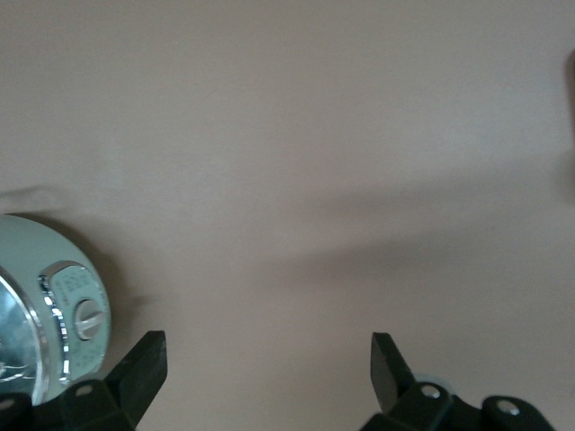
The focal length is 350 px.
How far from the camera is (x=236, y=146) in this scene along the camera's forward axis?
0.430m

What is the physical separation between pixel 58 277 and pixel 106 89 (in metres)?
0.229

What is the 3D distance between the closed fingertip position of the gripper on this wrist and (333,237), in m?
0.291

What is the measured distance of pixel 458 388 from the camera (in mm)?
469

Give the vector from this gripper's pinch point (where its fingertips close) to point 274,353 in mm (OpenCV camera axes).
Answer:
(-10, 112, 288)

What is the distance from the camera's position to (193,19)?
16.41 inches

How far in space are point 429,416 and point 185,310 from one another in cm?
39.3

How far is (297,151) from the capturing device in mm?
435

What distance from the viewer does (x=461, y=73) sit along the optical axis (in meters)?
0.439

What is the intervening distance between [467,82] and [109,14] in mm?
448

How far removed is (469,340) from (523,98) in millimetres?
326

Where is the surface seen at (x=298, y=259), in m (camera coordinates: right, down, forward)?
(0.011, 0.052, 0.445)

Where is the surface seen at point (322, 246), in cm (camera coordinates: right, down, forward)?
(4.2, 3.5, 44.5)

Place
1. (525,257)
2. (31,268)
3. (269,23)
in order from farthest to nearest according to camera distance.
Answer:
(525,257), (269,23), (31,268)

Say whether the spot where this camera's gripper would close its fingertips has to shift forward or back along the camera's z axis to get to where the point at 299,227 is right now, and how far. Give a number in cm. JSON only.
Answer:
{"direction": "forward", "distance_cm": 27.7}

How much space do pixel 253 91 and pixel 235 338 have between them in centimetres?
31.3

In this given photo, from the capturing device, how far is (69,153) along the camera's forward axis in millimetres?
420

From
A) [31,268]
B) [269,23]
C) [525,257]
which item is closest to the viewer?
[31,268]

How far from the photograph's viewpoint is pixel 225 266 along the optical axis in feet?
1.445

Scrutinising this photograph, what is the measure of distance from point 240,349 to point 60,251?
0.239 m

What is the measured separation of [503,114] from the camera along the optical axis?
0.445 metres

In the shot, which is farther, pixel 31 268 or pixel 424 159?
pixel 424 159

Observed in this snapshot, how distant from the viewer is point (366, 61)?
43.1 centimetres

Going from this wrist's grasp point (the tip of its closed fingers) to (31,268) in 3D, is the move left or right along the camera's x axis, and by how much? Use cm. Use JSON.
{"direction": "left", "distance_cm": 23.2}

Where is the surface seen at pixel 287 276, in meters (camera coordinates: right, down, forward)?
(-0.003, 0.072, 0.445)

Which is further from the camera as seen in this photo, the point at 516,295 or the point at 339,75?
the point at 516,295
